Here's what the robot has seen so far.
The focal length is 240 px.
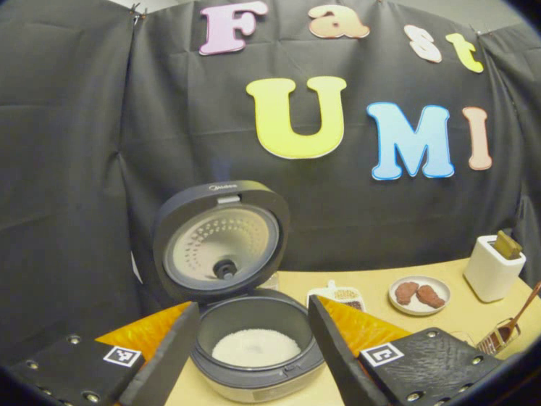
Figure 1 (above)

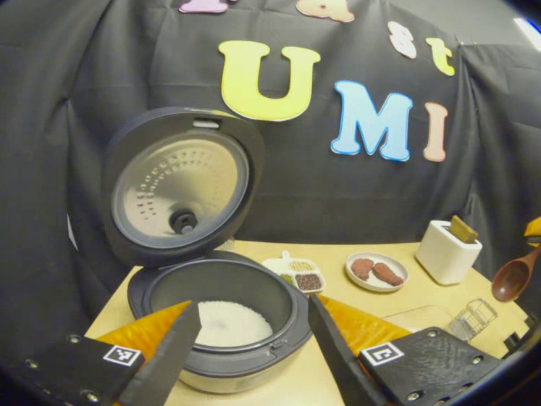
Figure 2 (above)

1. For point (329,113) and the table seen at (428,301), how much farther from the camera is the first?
~8.9 inches.
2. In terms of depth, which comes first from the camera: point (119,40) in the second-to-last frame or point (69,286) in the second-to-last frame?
Point (69,286) in the second-to-last frame.
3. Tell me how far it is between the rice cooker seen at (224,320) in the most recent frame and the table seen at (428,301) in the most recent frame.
~22.6 inches.
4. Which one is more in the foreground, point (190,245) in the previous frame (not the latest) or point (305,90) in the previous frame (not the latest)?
Point (190,245) in the previous frame (not the latest).
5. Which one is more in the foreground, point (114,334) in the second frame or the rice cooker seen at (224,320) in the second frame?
Point (114,334) in the second frame.
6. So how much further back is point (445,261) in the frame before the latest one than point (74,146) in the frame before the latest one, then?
~9.3 inches.
